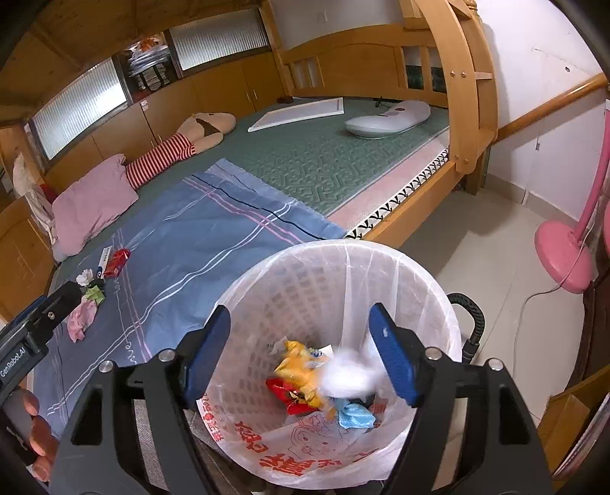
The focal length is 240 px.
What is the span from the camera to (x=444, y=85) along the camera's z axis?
0.72 m

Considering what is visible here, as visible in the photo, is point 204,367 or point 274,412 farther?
point 274,412

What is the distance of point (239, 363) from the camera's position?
279 millimetres

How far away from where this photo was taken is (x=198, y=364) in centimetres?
7.4

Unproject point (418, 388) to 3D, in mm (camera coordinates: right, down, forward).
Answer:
(39, 48, 62)

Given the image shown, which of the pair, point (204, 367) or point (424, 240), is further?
point (424, 240)

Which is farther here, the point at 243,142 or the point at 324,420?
the point at 243,142

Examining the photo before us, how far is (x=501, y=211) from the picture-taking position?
777 mm

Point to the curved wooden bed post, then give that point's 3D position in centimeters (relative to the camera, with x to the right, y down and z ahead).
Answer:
[465, 114], at (41.9, -34.3, 42.4)

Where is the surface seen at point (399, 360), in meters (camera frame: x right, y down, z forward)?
(0.037, 0.044, 0.077)

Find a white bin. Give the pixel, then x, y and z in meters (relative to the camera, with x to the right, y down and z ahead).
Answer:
(343,245), at (0.050, -0.002, 0.288)

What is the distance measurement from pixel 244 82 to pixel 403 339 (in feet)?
6.05

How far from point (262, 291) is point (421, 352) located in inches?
9.84

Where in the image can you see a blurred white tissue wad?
[349,373]

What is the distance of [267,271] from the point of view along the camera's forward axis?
30.1 centimetres

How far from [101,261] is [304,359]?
63.5 cm

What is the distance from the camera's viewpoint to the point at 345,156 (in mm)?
608

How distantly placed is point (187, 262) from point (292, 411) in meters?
0.34

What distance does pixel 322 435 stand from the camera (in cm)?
23.3

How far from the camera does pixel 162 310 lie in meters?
0.35
